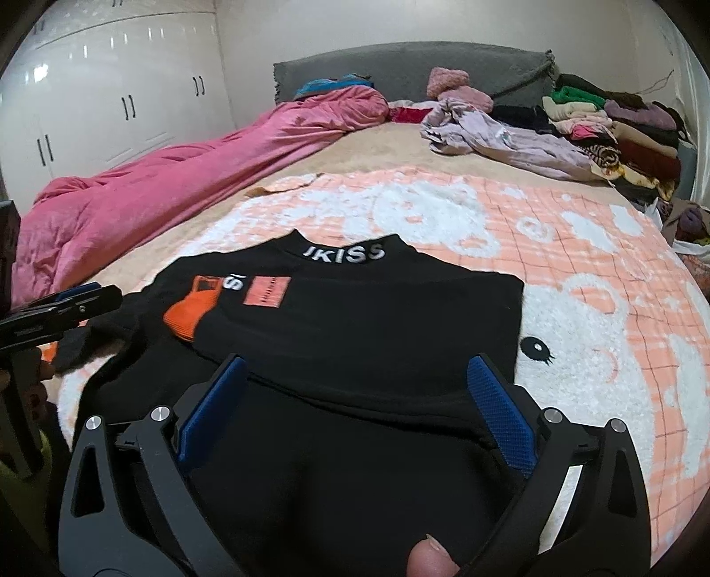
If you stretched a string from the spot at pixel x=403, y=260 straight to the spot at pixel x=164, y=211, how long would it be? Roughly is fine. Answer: 62 centimetres
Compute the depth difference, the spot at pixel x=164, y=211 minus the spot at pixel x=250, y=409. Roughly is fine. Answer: 37 centimetres
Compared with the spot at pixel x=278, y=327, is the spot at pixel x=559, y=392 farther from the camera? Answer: Nope
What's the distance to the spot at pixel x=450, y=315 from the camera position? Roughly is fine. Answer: 22 centimetres
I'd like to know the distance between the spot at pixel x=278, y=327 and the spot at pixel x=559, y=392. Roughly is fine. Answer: 25 centimetres
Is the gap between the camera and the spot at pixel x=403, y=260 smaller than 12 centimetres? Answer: Nope
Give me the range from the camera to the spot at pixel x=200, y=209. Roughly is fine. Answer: 63 centimetres
